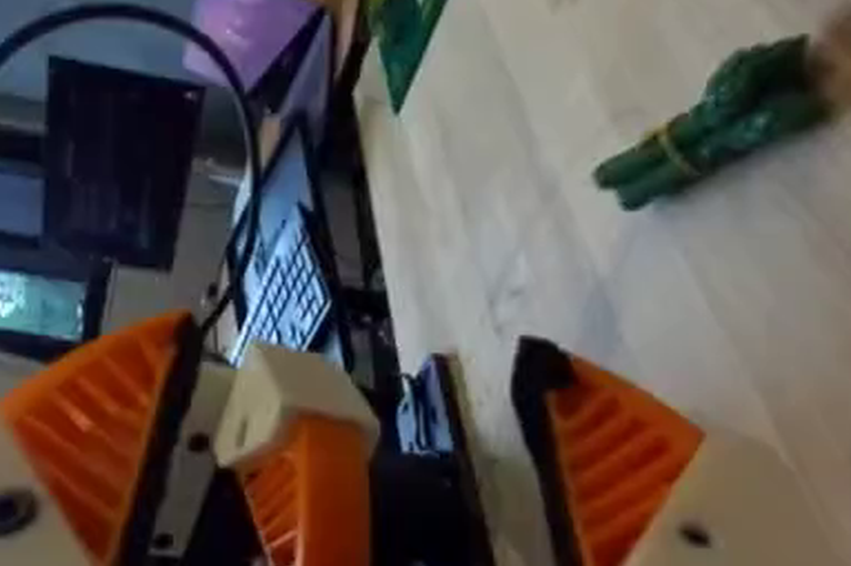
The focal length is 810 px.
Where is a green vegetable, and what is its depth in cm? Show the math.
Pixel: (723, 114)
Endpoints: (595, 177), (812, 70)
Size in the image = sqrt((812 - 595)^2 + (177 - 70)^2) = 242 px
Physical size: about 9.0 cm
Distance from the camera = focal length * physical size / size in the image = 810 * 9.0 / 242 = 30.1 cm
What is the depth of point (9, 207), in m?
3.23
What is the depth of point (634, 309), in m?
0.35
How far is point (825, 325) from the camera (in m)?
0.26
